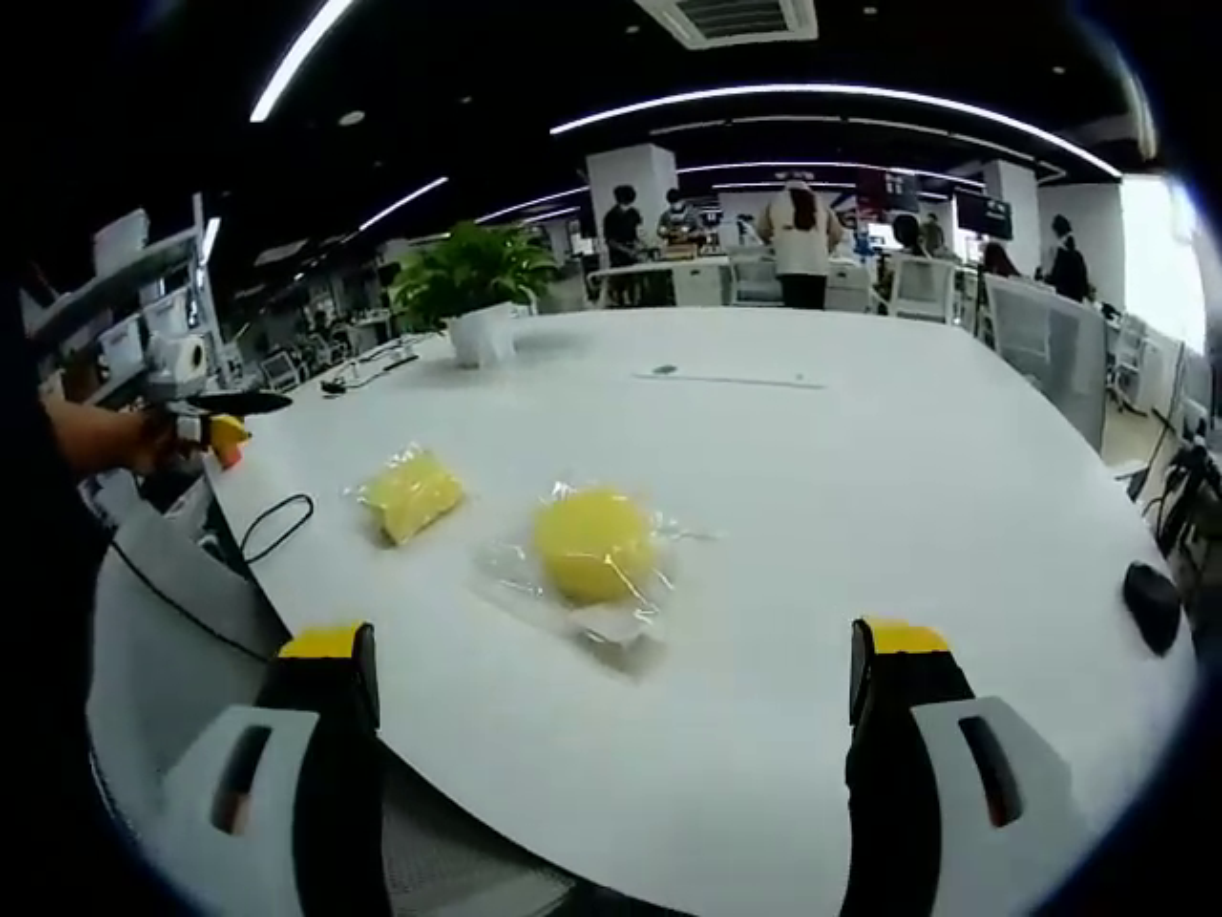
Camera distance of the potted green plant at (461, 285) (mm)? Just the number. 739
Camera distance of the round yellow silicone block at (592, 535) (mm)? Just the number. 253
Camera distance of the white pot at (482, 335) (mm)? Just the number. 808
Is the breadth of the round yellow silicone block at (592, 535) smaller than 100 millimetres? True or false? true
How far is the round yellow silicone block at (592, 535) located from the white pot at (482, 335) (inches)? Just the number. 27.1
